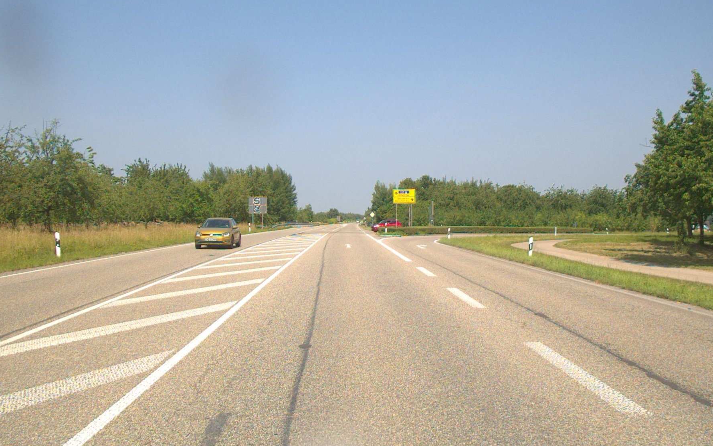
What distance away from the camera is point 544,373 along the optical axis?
6.51m

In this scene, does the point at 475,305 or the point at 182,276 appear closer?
the point at 475,305

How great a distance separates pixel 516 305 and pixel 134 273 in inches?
412

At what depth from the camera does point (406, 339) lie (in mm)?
8242

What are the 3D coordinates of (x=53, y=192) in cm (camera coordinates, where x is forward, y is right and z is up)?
(4048, -1900, 181)

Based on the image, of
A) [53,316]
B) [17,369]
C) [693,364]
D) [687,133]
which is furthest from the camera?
[687,133]

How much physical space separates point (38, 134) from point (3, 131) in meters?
7.64

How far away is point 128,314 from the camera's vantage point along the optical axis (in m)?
10.1

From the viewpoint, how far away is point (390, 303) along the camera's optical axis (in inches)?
459

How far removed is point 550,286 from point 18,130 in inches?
1212

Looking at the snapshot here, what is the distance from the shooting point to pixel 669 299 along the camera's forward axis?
12513 mm

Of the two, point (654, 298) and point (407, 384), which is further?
point (654, 298)

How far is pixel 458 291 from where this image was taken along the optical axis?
13.6 metres

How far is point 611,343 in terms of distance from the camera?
8.10m

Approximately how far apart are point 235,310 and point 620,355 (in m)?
5.88

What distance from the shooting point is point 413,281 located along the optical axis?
1552 cm

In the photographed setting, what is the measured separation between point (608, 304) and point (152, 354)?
816 cm

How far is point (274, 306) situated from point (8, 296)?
5.27 meters

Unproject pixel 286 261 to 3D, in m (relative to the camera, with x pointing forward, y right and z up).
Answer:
(21.96, -2.37, -1.25)

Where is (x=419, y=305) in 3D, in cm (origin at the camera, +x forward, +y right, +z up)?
(1133, 110, -137)

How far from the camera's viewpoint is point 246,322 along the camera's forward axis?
30.7ft

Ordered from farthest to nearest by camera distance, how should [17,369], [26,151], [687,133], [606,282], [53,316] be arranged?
[26,151] → [687,133] → [606,282] → [53,316] → [17,369]

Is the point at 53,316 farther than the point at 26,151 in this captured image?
No
